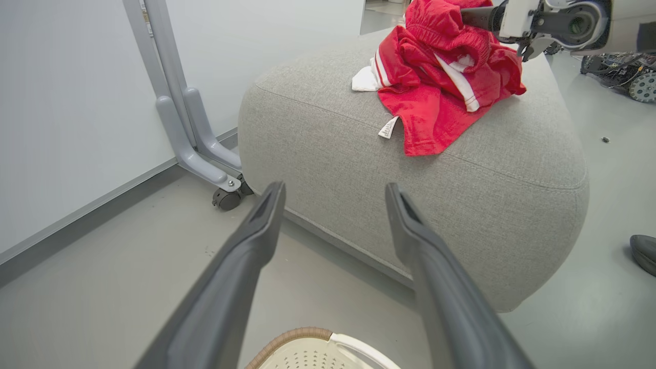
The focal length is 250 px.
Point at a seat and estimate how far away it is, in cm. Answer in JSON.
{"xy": [460, 205], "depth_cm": 30.3}
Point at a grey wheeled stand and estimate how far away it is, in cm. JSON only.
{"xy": [189, 138], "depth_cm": 65.8}
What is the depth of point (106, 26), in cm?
42.9
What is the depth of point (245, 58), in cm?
71.9
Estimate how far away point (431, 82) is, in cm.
34.3
